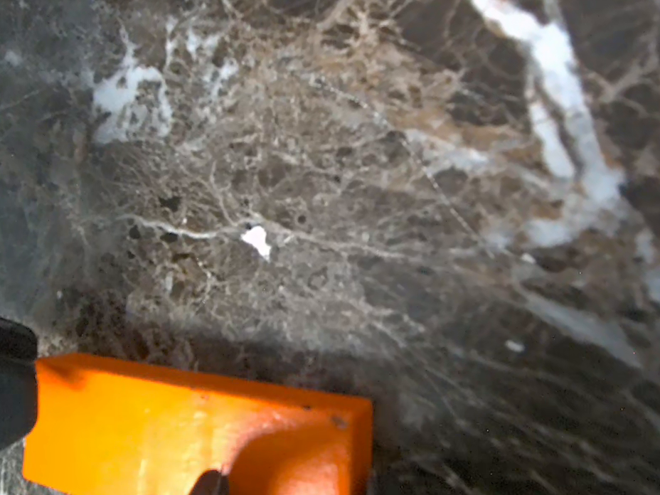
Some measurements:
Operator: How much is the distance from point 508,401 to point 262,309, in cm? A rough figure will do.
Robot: 5 centimeters.
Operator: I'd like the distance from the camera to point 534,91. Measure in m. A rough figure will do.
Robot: 0.10 meters.
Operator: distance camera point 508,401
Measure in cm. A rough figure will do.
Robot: 9 centimeters.
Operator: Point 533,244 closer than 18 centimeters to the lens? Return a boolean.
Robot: True
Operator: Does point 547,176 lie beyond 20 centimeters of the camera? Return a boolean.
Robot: False
